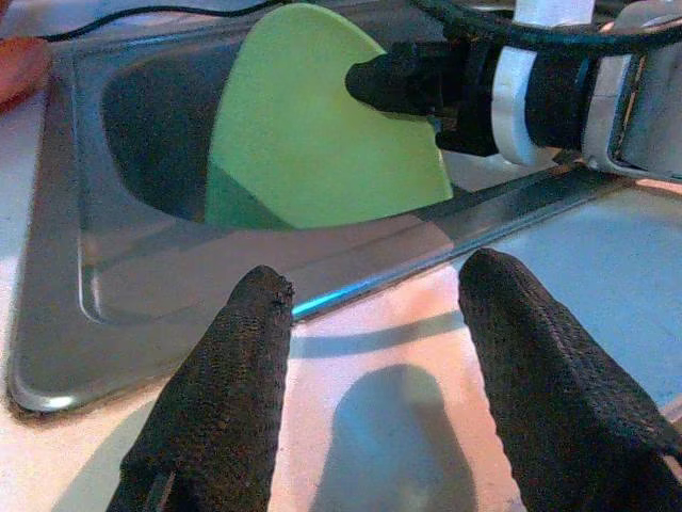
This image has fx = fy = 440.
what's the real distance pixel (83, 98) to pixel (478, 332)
about 0.324 meters
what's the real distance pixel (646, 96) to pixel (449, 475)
about 0.150 meters
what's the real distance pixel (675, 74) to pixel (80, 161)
about 0.263 meters
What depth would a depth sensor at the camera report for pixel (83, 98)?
about 0.300 meters
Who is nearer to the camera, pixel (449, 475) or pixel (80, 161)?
pixel (449, 475)
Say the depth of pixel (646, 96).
about 0.155 meters
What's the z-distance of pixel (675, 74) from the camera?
about 0.147 meters
